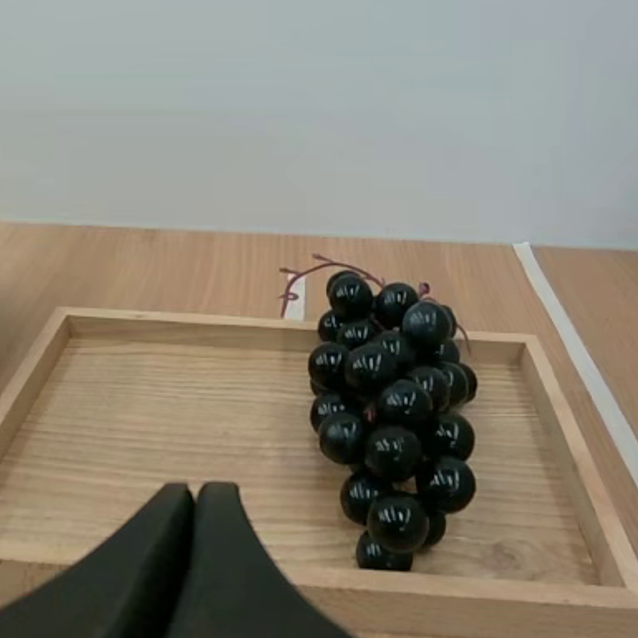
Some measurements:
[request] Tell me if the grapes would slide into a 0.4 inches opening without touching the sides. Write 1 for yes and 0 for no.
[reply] 0
